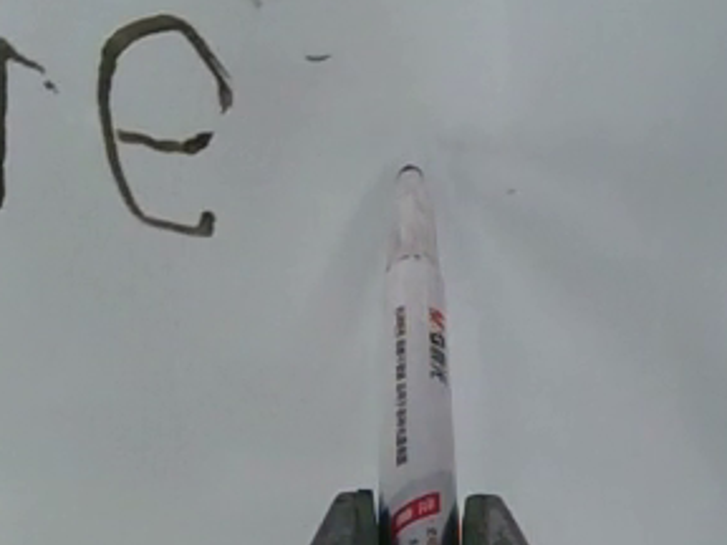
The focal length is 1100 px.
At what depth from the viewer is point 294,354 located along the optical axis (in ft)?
0.81

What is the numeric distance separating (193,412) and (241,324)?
32 mm

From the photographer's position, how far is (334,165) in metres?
0.22

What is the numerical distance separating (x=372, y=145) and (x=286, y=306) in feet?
0.15

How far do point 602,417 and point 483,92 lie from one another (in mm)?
86

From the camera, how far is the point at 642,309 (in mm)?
226

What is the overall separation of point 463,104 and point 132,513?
0.15 m

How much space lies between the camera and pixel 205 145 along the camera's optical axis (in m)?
0.22

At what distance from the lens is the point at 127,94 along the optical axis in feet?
0.70

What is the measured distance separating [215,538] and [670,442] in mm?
122

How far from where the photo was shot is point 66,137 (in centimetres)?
22.0

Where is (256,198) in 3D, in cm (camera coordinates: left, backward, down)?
(2.1, -22.3, -1.4)

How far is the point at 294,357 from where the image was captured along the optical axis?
0.810 ft

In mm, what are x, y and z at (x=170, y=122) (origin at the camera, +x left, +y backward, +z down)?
(36, -215, -28)

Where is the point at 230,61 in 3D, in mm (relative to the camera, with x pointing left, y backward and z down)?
(23, -206, -38)

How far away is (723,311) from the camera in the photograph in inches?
8.80

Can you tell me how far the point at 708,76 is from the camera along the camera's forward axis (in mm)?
193

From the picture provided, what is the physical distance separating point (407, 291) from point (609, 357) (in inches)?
3.58
